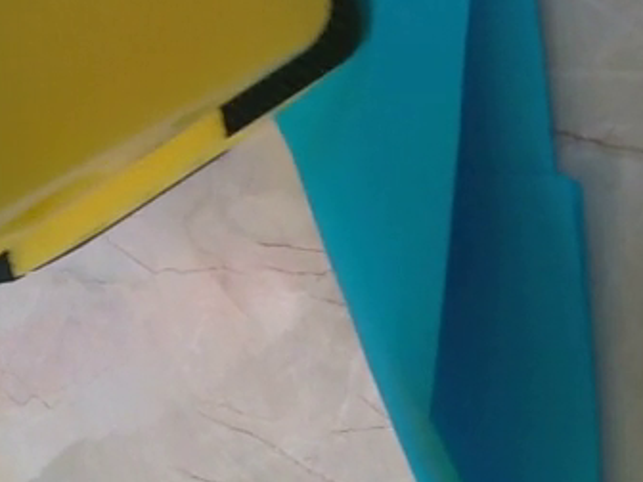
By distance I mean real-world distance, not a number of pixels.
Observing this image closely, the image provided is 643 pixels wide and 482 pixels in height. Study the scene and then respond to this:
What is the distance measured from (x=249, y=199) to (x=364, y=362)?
1.33 inches

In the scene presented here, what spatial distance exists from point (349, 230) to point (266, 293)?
28 mm

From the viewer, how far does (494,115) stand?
0.290 feet

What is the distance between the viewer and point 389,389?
0.373 feet

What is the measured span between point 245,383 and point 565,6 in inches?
3.54

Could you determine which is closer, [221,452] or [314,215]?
[314,215]

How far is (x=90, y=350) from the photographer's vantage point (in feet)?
0.617

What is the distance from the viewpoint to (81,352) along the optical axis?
0.192m

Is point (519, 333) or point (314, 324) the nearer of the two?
point (519, 333)

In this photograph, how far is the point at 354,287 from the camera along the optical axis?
11.3cm

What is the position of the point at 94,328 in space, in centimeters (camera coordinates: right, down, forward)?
(-5.6, 2.2, 18.3)

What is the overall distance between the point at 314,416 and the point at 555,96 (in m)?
0.071

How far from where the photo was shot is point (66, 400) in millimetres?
208

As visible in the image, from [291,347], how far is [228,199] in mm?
28

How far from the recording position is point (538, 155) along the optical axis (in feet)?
0.285

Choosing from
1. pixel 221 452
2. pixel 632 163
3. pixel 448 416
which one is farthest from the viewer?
pixel 221 452

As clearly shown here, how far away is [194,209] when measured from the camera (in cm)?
14.1

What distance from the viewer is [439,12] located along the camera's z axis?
89 millimetres

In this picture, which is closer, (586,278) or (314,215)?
(586,278)

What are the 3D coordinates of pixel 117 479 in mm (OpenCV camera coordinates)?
(-55, 65, 198)

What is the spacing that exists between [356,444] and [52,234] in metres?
0.061

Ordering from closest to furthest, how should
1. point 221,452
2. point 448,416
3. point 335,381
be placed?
point 448,416
point 335,381
point 221,452

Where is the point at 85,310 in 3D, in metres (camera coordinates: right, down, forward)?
(-0.059, 0.017, 0.184)
